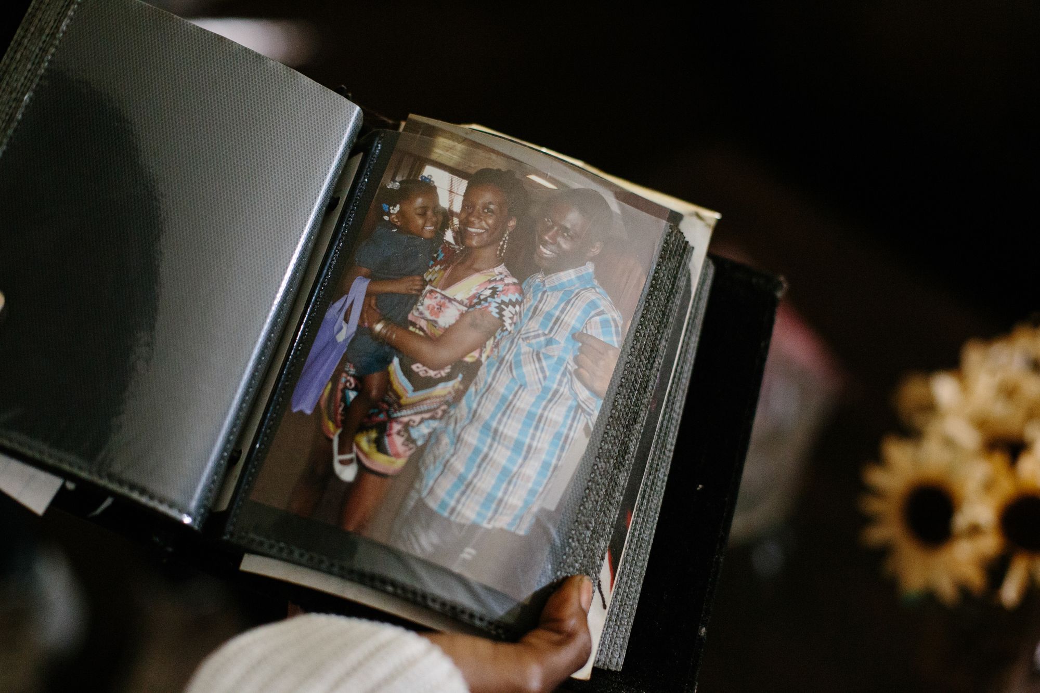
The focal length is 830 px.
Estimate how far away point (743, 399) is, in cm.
37.3
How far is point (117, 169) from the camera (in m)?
0.28
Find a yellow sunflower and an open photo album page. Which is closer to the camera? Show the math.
Yellow sunflower: pixel (931, 516), depth ≈ 43.4 cm
Open photo album page: pixel (458, 365), depth ≈ 29.0 cm
Comparison: 29.0 < 43.4
Answer: open photo album page
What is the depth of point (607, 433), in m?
0.30
